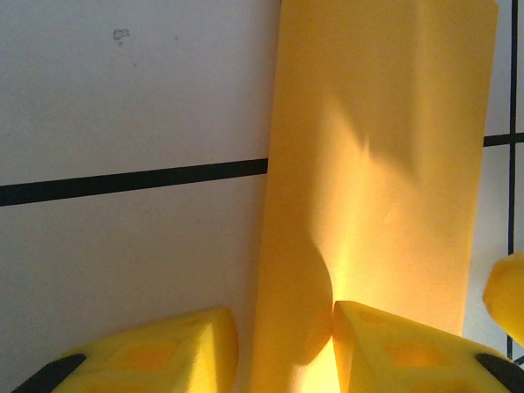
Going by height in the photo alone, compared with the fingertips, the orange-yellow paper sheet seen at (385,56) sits higher.
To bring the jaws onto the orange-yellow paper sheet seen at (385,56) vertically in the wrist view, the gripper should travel 0.063 meters up.
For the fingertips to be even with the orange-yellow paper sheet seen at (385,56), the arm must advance 0.034 meters.
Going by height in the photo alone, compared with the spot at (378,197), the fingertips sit lower.
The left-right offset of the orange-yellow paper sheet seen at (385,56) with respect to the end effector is 0.030 meters right.
